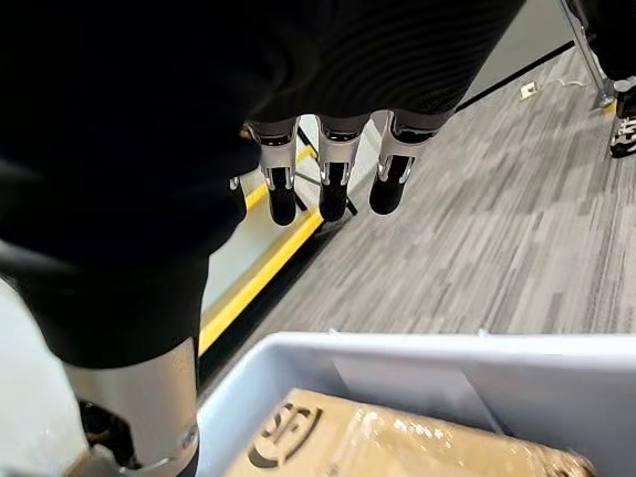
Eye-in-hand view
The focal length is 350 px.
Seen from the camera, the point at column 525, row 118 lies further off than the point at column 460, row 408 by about 59 inches.
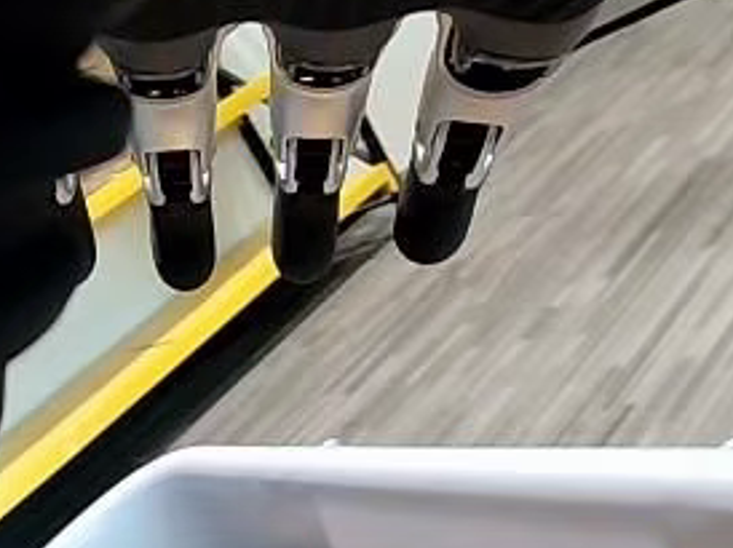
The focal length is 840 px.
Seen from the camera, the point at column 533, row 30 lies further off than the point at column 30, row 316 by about 2 inches.
